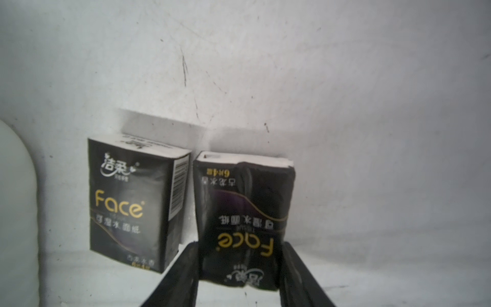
### Between the box located at (138, 168) and the image centre, which has the smaller pixel x-coordinate, the centre or the object?
The object.

### If only the right half of the picture were kept, would the box located at (138, 168) be cropped out?
Yes.

